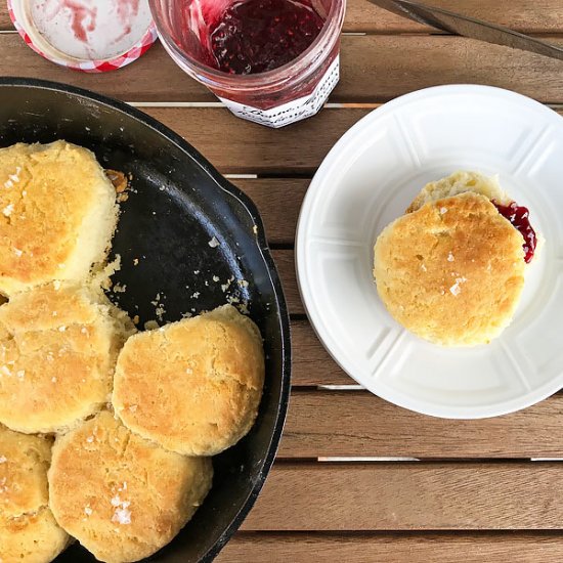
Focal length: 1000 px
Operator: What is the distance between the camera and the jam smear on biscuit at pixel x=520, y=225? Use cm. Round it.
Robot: ~51 cm
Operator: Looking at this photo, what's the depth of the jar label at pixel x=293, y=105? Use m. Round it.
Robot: ~0.51 m
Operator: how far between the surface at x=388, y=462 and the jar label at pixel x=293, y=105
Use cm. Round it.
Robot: ~20 cm
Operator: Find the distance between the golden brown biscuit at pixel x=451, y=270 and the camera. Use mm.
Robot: ~495 mm
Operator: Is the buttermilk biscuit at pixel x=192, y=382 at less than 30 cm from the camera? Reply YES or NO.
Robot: NO
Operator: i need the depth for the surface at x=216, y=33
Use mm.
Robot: ~509 mm
